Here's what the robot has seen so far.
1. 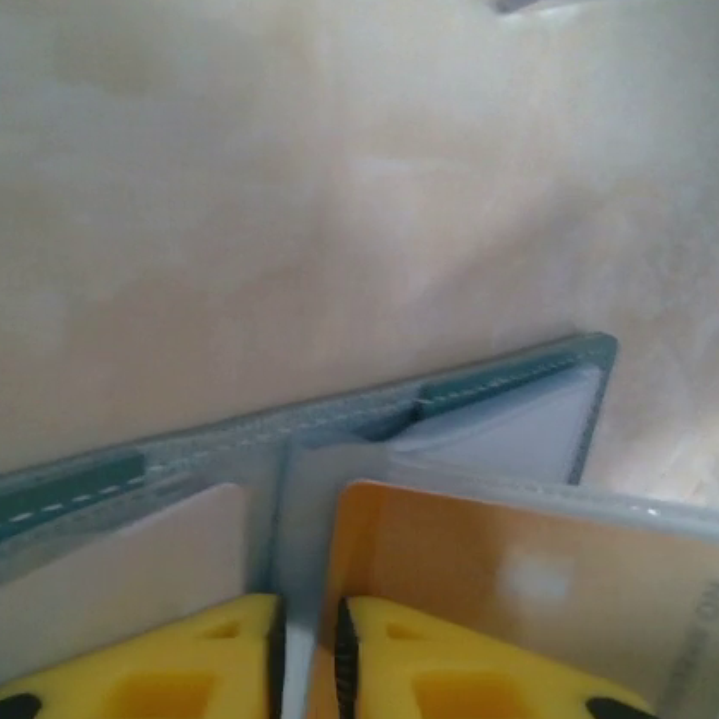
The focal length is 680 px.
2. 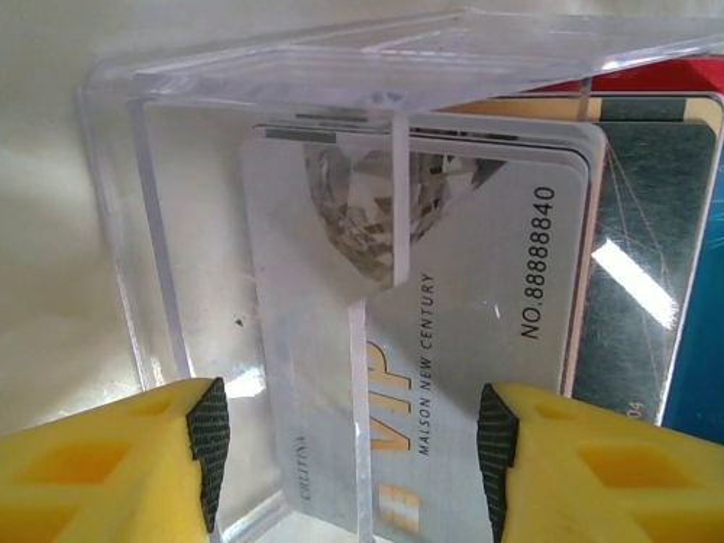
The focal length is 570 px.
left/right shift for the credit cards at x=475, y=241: 18mm to the right.
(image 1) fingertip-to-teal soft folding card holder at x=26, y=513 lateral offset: 29mm to the left.
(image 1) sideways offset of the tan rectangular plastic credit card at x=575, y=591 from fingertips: 31mm to the right.
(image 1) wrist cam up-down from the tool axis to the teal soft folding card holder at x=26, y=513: 31mm up.
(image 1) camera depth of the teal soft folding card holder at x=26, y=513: 67mm.
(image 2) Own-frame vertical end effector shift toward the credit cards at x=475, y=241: Up.
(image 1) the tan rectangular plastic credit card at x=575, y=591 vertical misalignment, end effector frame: 15mm up.
